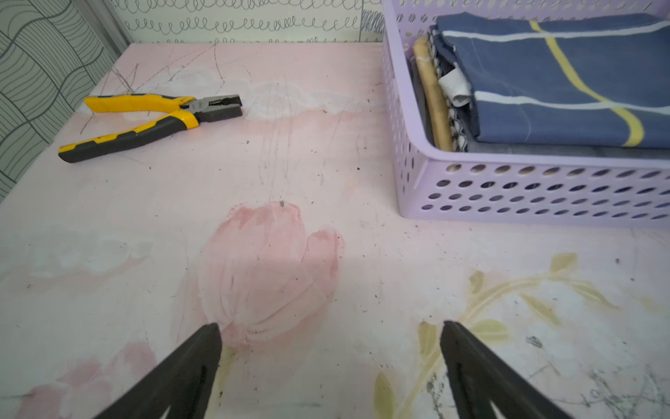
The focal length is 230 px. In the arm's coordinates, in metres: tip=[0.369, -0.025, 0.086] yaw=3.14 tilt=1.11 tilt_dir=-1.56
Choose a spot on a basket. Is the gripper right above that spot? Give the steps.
Basket: pixel (468, 186)
Spot straight below the gripper: (334, 356)
Error right in the image ≈ 0.092 m
Error up in the image ≈ 0.086 m
Image right, in the arm's axes = (cos(yaw), sin(yaw)) = (cos(3.14), sin(3.14)) = (-1.000, 0.002)
Image up, in the arm's axes = (-sin(yaw), cos(yaw)) = (-0.002, -1.000)
Move = error right · image right + error up · image up = 0.092 · (-1.000, 0.002) + 0.086 · (-0.002, -1.000) = (-0.092, -0.086) m
Goal = tip + move = (0.369, -0.025) + (-0.092, -0.086) = (0.277, -0.111) m
Length of the move = √((-0.092)² + (-0.086)²) = 0.126 m
Lined up (within 0.02 m)? 0.126 ≥ 0.02, so no
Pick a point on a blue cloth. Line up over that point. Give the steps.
Blue cloth: pixel (596, 54)
Spot straight below the gripper: (334, 356)
Error right in the image ≈ 0.249 m
Error up in the image ≈ 0.217 m
Image right, in the arm's axes = (cos(yaw), sin(yaw)) = (cos(3.14), sin(3.14)) = (-1.000, 0.002)
Image up, in the arm's axes = (-sin(yaw), cos(yaw)) = (-0.002, -1.000)
Move = error right · image right + error up · image up = 0.249 · (-1.000, 0.002) + 0.217 · (-0.002, -1.000) = (-0.249, -0.217) m
Goal = tip + move = (0.369, -0.025) + (-0.249, -0.217) = (0.120, -0.242) m
Length of the move = √((-0.249)² + (-0.217)²) = 0.330 m
Lined up before moving (within 0.02 m)? 0.330 ≥ 0.02, so no
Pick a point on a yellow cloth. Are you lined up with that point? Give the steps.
Yellow cloth: pixel (436, 99)
Spot straight below the gripper: (334, 356)
Error right in the image ≈ 0.100 m
Error up in the image ≈ 0.190 m
Image right, in the arm's axes = (cos(yaw), sin(yaw)) = (cos(3.14), sin(3.14)) = (-1.000, 0.002)
Image up, in the arm's axes = (-sin(yaw), cos(yaw)) = (-0.002, -1.000)
Move = error right · image right + error up · image up = 0.100 · (-1.000, 0.002) + 0.190 · (-0.002, -1.000) = (-0.100, -0.190) m
Goal = tip + move = (0.369, -0.025) + (-0.100, -0.190) = (0.269, -0.215) m
Length of the move = √((-0.100)² + (-0.190)²) = 0.215 m
Lined up (within 0.02 m)? 0.215 ≥ 0.02, so no
